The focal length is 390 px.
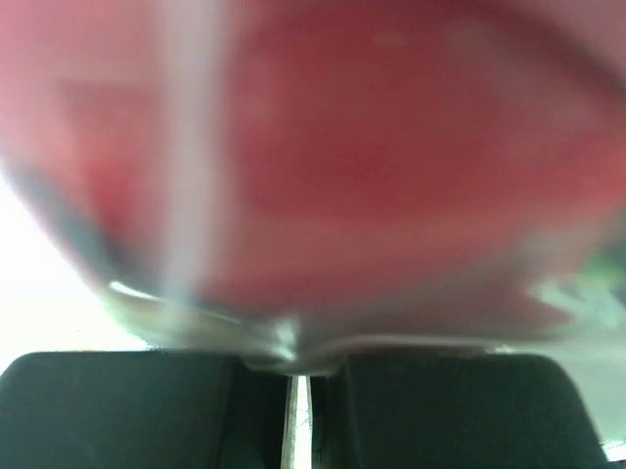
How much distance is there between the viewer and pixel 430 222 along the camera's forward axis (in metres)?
0.13

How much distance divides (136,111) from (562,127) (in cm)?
13.7

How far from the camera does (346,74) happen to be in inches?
4.41

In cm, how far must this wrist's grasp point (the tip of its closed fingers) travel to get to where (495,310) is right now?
7.8

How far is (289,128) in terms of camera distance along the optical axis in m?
0.12

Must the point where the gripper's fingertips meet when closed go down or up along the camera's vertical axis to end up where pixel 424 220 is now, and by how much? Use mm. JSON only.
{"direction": "up", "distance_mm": 24}

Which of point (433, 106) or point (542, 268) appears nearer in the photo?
point (433, 106)

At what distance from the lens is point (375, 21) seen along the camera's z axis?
0.343 feet

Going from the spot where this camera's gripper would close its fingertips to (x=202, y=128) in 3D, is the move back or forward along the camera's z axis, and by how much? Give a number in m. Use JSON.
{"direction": "back", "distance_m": 0.023}

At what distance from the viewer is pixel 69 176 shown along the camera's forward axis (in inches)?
5.60

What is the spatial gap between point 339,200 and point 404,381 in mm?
101

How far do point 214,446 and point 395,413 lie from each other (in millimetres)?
14

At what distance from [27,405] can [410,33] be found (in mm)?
115

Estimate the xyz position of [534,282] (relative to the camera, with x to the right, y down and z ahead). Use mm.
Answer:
(88, 17, 145)

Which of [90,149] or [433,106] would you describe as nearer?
[433,106]

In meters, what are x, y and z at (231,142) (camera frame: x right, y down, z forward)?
(-0.024, -0.032, 0.127)

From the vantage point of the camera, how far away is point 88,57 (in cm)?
12.0

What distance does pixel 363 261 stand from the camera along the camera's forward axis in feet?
0.45

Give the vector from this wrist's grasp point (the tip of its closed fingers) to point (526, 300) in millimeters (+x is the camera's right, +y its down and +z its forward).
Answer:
(89, 7, 1)

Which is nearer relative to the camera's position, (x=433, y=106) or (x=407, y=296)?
(x=433, y=106)

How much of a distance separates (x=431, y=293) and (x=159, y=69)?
123 mm

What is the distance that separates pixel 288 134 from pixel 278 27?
0.03 metres

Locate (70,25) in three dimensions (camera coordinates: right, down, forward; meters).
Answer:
(-0.070, -0.064, 0.114)

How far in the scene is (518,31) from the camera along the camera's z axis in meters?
0.10

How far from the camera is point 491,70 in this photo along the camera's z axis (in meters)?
0.11
